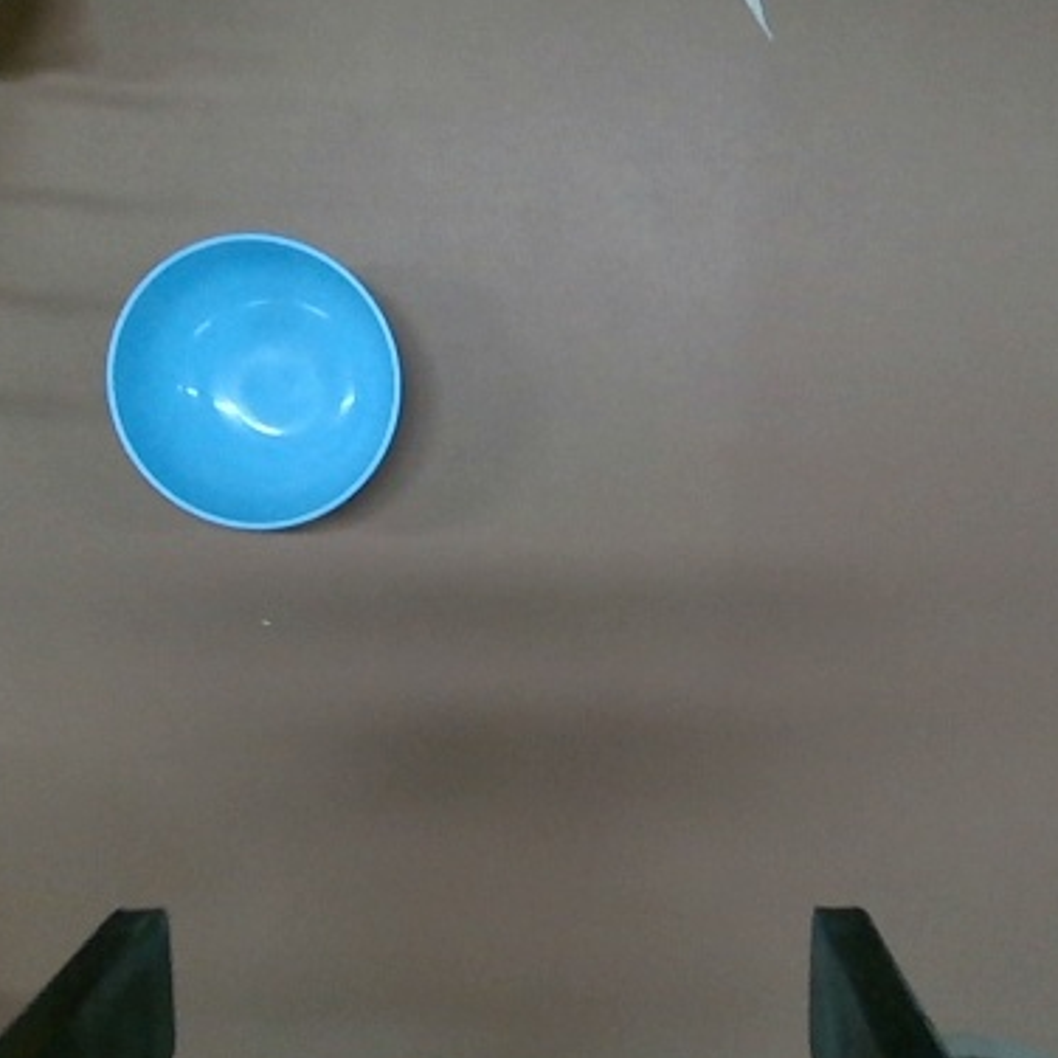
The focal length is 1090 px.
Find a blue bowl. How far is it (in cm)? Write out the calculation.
Pixel: (251, 381)
Edge pixels: (254, 234), (254, 527)
Size in pixels = 527 - 234 = 293 px
True size ≈ 13.4 cm
Depth = focal length · true size / size in pixels = 1090 · 13.4 / 293 = 49.8 cm
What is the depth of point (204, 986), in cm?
58.9
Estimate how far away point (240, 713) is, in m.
0.569
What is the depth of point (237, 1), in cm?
52.2
